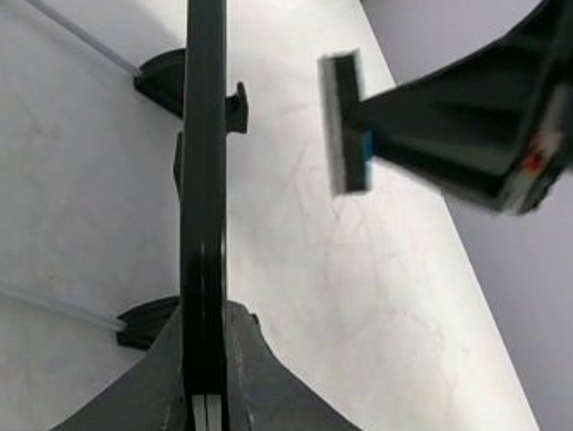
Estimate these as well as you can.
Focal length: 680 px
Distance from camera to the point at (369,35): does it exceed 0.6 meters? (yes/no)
yes
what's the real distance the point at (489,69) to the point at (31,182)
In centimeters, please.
22.2 centimeters
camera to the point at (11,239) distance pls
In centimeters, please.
24.9 centimeters
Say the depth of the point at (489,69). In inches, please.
13.0 inches
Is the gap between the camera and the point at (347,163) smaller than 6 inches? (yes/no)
no
